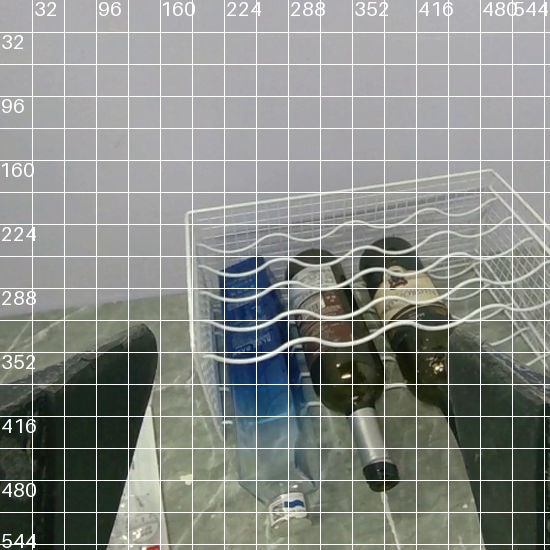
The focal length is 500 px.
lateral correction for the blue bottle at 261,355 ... Left
